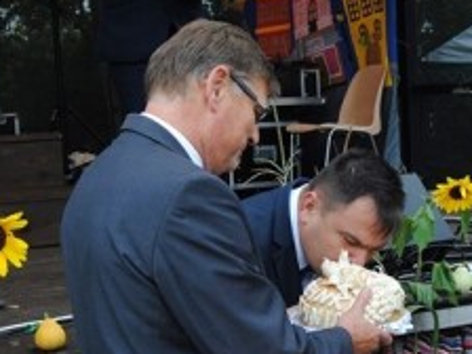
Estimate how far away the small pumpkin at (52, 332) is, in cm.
297.9
